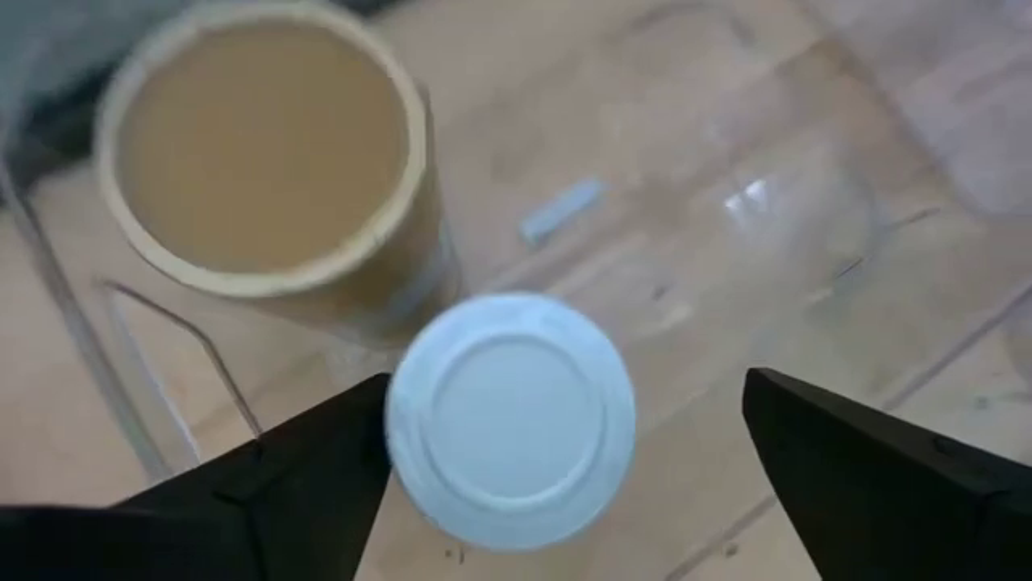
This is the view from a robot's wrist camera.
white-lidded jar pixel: x=508, y=415
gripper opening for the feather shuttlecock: no feather shuttlecock visible
